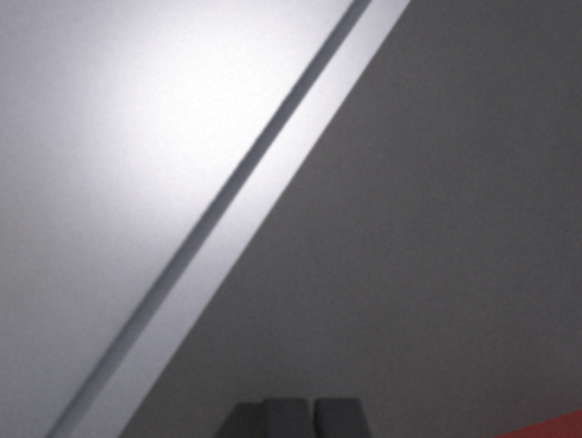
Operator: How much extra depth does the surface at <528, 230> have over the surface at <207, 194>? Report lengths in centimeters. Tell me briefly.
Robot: 4.8 cm behind.
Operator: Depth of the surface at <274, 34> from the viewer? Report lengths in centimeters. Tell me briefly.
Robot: Approximately 10.1 cm.
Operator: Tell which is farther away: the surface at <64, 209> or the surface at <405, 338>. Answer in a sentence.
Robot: That would be the surface at <405, 338>.
